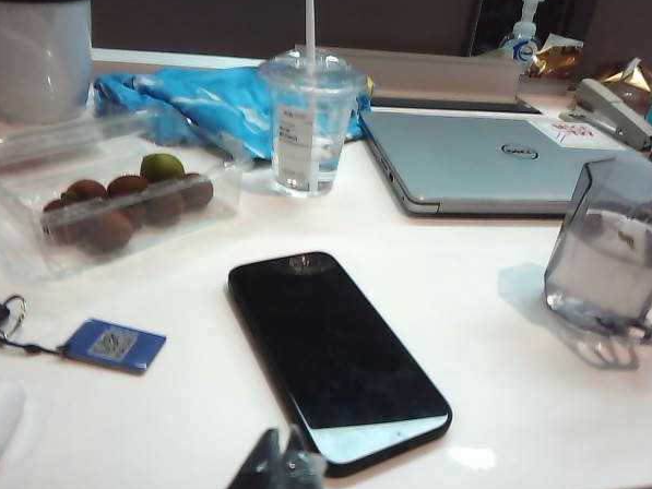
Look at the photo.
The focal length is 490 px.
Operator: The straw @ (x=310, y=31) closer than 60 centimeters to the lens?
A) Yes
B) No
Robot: A
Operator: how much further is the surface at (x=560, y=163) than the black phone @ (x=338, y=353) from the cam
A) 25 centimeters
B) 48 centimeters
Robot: A
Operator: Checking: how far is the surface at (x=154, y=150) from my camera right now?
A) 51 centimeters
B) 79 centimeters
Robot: A
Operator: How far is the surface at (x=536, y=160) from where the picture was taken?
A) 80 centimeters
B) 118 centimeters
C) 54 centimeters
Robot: C
